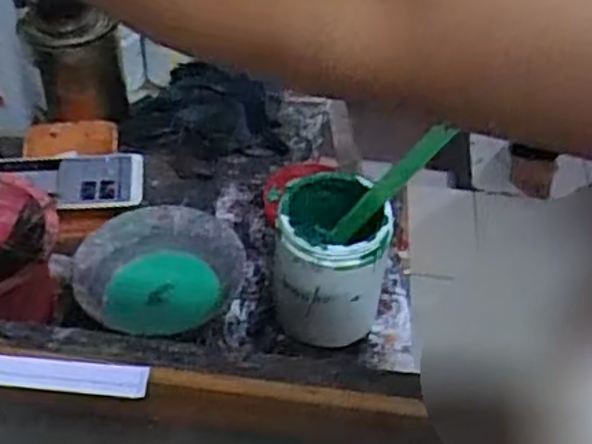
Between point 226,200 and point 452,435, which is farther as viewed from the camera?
point 452,435

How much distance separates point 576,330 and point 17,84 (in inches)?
44.64

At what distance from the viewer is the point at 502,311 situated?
4.918 feet

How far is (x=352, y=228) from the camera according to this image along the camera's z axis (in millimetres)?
734

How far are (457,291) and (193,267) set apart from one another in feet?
2.496

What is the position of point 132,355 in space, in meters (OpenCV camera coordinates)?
(-0.116, 0.094, 0.578)

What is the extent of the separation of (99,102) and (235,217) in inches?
8.41

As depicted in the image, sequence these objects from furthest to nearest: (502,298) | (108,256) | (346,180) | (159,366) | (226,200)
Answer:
(502,298), (226,200), (108,256), (346,180), (159,366)

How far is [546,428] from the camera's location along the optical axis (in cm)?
150.1

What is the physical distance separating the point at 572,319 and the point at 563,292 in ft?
0.227

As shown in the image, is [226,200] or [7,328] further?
[226,200]

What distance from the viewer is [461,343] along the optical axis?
1.507 m

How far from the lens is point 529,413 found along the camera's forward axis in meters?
1.503

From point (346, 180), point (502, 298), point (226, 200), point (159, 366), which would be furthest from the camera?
point (502, 298)

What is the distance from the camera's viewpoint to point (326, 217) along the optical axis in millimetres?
744

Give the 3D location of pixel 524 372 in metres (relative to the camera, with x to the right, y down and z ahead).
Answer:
(0.434, 0.285, 1.564)

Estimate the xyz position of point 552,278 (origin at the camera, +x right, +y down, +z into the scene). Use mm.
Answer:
(468, 104, 1499)

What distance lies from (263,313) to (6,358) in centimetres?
27.4

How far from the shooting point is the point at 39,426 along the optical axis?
656 millimetres

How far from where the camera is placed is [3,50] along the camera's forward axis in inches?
34.02

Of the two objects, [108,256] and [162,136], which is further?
[162,136]

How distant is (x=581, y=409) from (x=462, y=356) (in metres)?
0.229

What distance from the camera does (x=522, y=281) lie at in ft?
4.842
